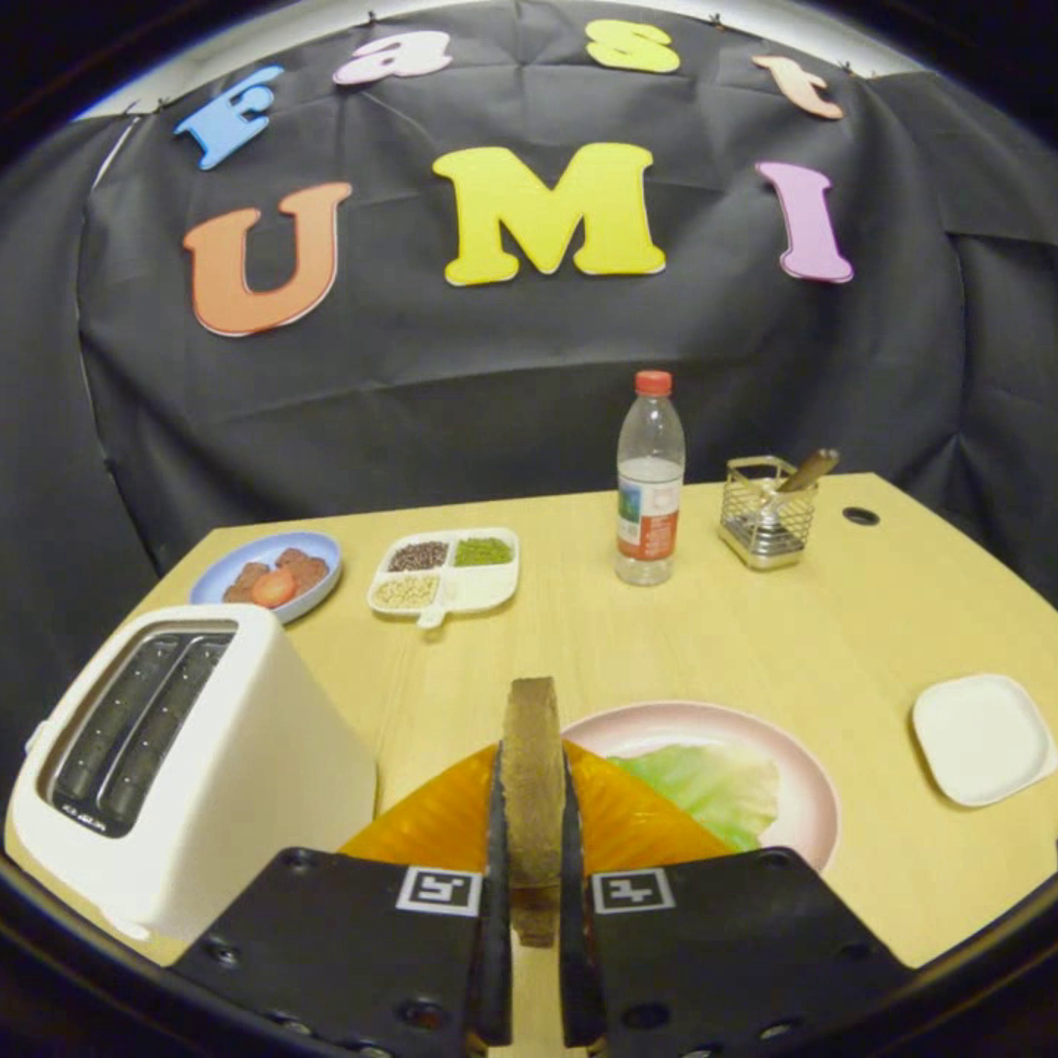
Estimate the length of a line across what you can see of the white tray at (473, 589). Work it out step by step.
Physical span ≈ 16.1 cm
Edges: (370, 585), (518, 572)
Span in the image = √((518 − 370)² + (585 − 572)²) = 149 px
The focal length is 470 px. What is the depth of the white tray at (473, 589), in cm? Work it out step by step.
Depth = focal length × physical span ÷ span in the image = 470 × 16.1 ÷ 149 = 50.8 cm
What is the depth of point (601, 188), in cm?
55.7
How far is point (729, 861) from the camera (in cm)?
6.1
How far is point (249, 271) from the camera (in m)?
0.54
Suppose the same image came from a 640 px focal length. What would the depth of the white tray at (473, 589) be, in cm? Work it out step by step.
Depth = focal length × physical span ÷ span in the image = 640 × 16.1 ÷ 149 = 69.2 cm
